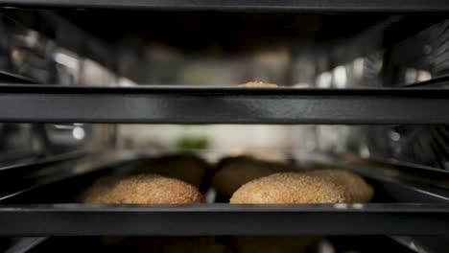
### The crumb-coated bread at <142, 191> farther than the point at <231, 211> by? No need to be exact.
0.12 metres

### distance camera the golden brown bread loaf at <305, 188>
No need to be exact.
0.69 metres

### How far do you reckon the crumb-coated bread at <142, 191> is from the point at <295, 0>? No need to be exact.
0.26 metres

### Report the point-to-point distance between the golden brown bread loaf at <305, 188> and the point at <231, 211>. No need to be exact.
0.13 metres

### Tell me which of the point at <376, 54> and the point at <295, 0> is more distant from the lens.
the point at <376, 54>

### How much distance separates the camera from the point at <177, 104>? No need to be exact.
0.59 metres

### Based on this photo, what's the distance between the point at <376, 54> and the point at <177, 104>? No need to be exact.
0.40 metres

